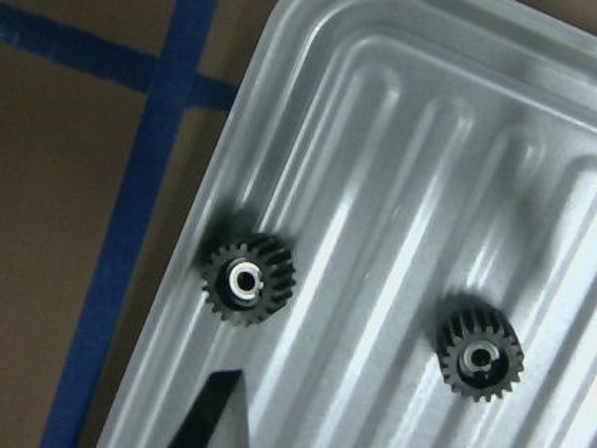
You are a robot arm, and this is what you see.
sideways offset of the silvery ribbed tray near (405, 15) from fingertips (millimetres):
9 to the left
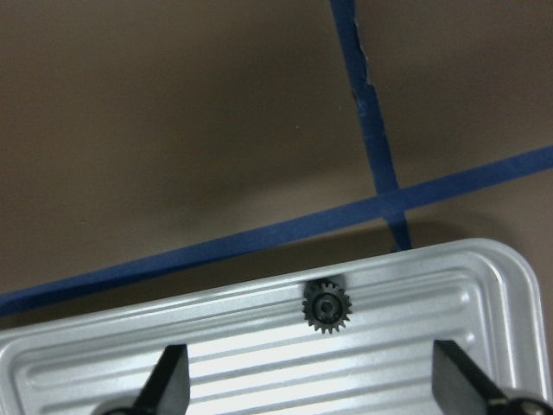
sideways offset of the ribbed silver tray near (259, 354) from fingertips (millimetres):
21 to the left
